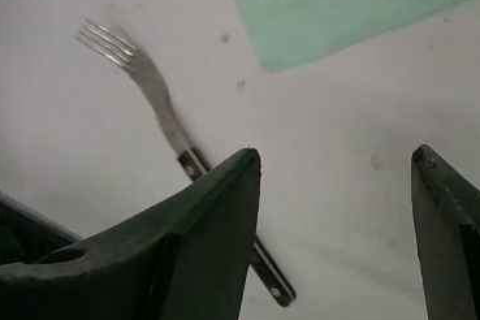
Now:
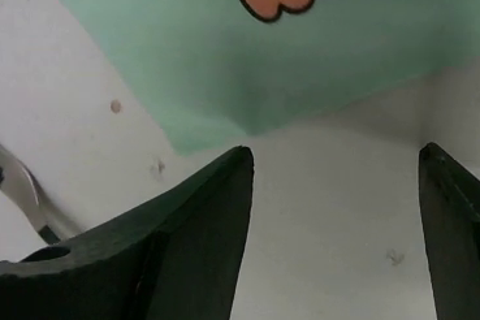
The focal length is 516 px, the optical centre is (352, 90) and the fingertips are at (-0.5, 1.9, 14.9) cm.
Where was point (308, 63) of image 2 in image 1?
[346, 11]
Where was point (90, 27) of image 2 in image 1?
out of view
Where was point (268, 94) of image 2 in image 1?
[319, 33]
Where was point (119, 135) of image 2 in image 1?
[223, 59]
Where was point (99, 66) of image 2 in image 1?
[225, 10]
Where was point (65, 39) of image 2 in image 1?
out of view
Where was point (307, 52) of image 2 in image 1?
[346, 4]
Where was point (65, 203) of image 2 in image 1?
[180, 108]
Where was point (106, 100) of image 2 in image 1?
[220, 34]
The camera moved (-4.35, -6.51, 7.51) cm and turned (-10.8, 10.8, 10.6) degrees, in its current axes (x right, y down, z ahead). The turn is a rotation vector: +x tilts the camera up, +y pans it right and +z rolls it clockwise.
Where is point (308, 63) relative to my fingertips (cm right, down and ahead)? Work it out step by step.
In image 1: (346, 11)
Lens distortion: small
With the camera's turn undone = (346, 11) rotated by (10.8, -10.8, -10.6) degrees = (220, -84)
Shift in y = -84 - 63 = -147 px
Pixels from centre = -84 - 90 = -174 px
Depth = (focal length · move down - pixels from centre · move ahead) / shift = (516 · (-6.51) - (-174) · 7.51) / (-147) = (-3359.16 - (-1306.74)) / (-147) = -2052.42 / (-147) = 14.0 cm
Right of the camera = (x - centre x) · depth / focal length = (308 - 352) · 14.0 / 516 = -1.2 cm
Down from the camera = (y - centre y) · depth / focal length = (63 - 90) · 14.0 / 516 = -0.7 cm
Offset = (right, down, depth) - fingertips = (-1.2, -0.7, 14.0) - (-0.5, 1.9, 14.9) = (-0.7, -2.6, -0.9) cm
Would the fingertips close on that exact spot? no
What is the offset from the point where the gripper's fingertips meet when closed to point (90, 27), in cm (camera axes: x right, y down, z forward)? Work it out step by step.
In image 1: out of view, so can't triangulate
Depth by eye ≈ 15.5 cm
Right of the camera = (x - centre x) · depth / focal length = (90 - 352) · 15.5 / 516 = -7.9 cm
Down from the camera = (y - centre y) · depth / focal length = (27 - 90) · 15.5 / 516 = -1.9 cm
Offset = (right, down, depth) - fingertips = (-7.9, -1.9, 15.5) - (-0.5, 1.9, 14.9) = (-7.4, -3.8, 0.6) cm
Would the fingertips close on that exact spot? no
